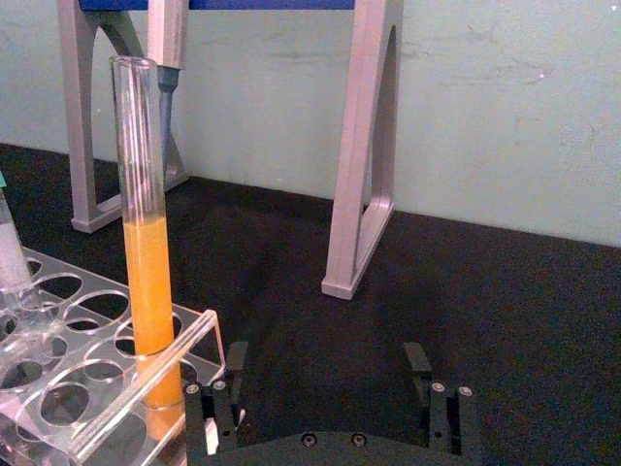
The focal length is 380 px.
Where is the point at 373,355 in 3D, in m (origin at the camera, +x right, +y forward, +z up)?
(0.044, 0.256, -0.082)

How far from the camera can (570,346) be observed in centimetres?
26.2

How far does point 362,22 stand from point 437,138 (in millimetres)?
180

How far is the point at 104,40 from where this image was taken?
1.618ft

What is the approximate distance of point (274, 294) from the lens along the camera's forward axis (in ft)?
1.02

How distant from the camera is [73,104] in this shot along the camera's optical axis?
357 mm

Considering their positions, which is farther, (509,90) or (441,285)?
(509,90)

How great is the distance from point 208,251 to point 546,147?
33.7 cm

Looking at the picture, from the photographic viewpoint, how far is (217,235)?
39.3 cm

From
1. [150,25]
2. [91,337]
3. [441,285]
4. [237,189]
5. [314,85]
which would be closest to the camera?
[91,337]

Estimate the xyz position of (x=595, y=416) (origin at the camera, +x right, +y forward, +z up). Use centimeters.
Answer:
(16.4, 21.7, -10.5)

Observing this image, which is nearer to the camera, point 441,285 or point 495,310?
point 495,310

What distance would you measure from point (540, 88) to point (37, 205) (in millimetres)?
554

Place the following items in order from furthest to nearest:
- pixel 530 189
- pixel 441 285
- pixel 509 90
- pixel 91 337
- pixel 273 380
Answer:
pixel 530 189, pixel 509 90, pixel 441 285, pixel 273 380, pixel 91 337

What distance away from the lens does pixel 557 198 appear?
37.6cm

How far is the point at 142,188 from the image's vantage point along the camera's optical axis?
0.16 metres

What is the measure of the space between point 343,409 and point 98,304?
20.3 cm

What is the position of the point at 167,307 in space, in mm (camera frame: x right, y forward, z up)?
(-62, 167, -33)

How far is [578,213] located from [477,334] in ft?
0.66

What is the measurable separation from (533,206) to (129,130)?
384mm

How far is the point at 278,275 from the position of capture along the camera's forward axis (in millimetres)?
333

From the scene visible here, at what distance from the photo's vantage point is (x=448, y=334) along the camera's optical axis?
0.891 feet

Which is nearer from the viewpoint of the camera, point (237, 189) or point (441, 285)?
point (441, 285)
